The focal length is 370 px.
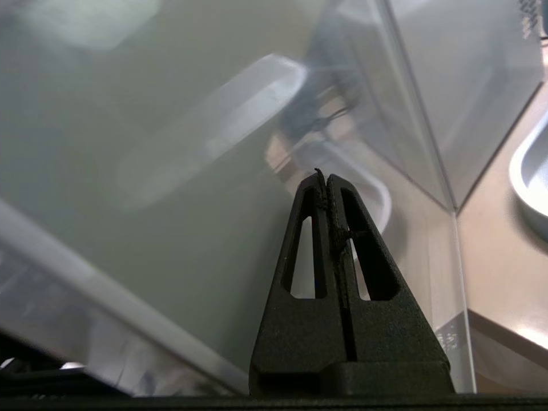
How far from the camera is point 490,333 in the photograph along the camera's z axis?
45.3 centimetres

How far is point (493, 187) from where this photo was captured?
560 mm

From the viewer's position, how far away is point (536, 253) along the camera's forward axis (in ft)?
1.506

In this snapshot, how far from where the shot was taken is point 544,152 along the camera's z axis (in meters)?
0.495

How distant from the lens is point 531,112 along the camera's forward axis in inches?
23.28

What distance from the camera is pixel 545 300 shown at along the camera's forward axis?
0.418 metres

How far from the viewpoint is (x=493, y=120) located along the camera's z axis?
0.545 meters

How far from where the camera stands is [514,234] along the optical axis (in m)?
0.494
